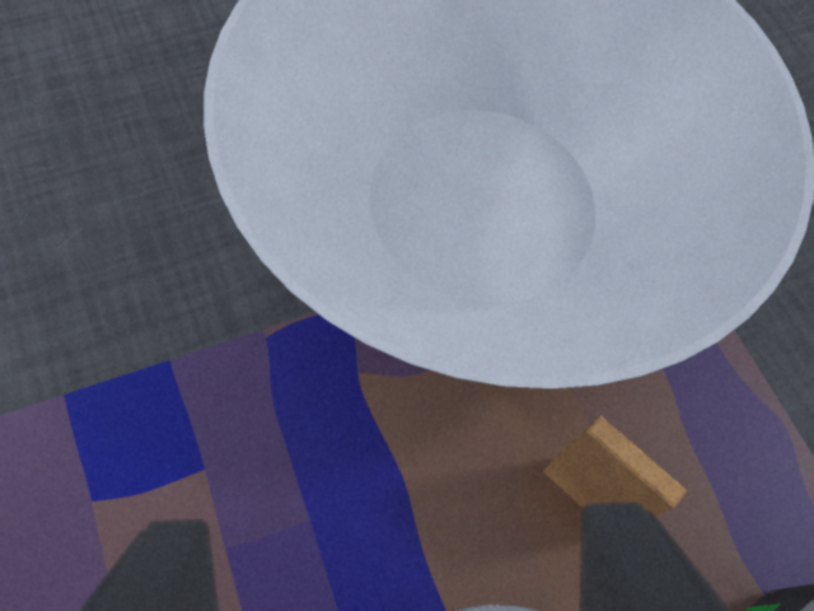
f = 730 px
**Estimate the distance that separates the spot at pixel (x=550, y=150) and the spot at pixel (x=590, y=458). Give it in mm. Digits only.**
150

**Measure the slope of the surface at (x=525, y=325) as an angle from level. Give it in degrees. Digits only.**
48

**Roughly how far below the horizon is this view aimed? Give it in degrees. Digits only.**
64

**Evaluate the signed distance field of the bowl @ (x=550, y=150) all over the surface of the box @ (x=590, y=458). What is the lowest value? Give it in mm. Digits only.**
13

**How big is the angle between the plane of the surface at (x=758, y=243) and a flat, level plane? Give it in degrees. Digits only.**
54

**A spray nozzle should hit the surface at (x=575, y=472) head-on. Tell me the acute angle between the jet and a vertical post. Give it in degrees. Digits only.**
90

